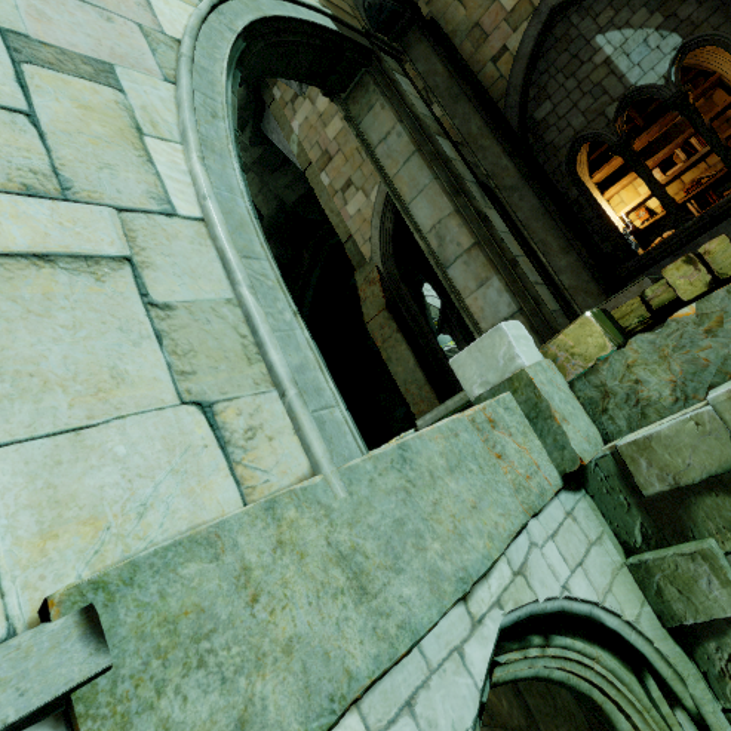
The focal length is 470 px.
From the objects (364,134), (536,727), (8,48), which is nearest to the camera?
(8,48)

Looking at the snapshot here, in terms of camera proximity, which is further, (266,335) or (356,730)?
(266,335)

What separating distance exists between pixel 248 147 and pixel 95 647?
18.8m

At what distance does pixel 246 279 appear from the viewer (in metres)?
2.36

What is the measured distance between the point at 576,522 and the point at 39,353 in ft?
10.4

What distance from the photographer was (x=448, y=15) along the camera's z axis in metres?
9.20

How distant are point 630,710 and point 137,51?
5.13 meters

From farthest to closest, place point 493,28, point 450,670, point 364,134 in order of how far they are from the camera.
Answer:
point 493,28 > point 364,134 > point 450,670

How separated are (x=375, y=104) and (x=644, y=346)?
174 inches

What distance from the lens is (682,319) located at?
3.14 m

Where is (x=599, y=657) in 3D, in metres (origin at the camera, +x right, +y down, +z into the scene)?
(1.49, 1.83, 3.03)

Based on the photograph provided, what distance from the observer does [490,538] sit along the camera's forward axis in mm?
2526

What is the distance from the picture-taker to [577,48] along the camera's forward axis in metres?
7.77

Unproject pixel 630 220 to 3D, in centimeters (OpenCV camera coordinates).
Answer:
(642, -352, 1085)

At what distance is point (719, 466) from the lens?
294cm

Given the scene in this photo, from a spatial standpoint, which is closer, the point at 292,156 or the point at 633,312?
the point at 633,312

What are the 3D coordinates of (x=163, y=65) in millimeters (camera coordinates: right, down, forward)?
(-1248, -1875, 2929)

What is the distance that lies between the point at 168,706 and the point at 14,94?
2.49 metres

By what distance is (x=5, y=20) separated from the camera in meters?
2.32

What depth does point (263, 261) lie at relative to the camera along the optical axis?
2581 mm

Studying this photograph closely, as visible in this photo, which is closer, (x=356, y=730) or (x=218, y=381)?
(x=356, y=730)

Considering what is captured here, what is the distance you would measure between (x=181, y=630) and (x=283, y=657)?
0.35m

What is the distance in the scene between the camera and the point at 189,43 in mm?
3107
